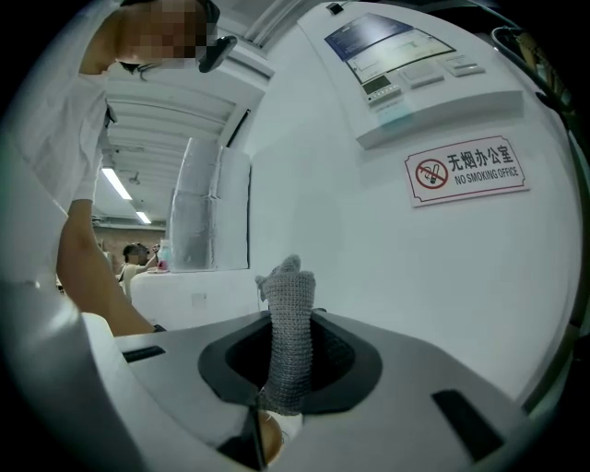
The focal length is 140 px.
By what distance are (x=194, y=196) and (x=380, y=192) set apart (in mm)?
716

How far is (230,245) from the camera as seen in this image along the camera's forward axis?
25.40 inches

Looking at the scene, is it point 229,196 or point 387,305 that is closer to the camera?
point 387,305

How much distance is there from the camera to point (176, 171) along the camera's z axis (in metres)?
1.91

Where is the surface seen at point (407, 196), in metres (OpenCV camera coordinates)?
(0.228, -0.081, 0.234)

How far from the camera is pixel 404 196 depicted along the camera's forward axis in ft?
0.78

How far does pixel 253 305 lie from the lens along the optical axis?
610 millimetres

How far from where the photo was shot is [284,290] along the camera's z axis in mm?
85

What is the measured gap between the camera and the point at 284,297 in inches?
3.31

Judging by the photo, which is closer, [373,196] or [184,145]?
[373,196]

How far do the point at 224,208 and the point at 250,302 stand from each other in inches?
18.75

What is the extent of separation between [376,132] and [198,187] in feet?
2.35

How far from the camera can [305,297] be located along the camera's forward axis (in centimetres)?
8.8

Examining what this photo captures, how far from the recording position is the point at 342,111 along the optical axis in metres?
0.35

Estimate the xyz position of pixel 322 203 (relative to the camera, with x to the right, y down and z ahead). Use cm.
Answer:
(7.8, -9.7, 39.6)

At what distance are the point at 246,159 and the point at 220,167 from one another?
0.608ft

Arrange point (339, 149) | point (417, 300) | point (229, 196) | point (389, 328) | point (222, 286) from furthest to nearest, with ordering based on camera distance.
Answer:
point (229, 196), point (222, 286), point (339, 149), point (389, 328), point (417, 300)

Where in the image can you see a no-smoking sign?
(466,171)

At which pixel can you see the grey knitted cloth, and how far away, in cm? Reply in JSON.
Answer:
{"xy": [289, 286], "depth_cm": 8.6}
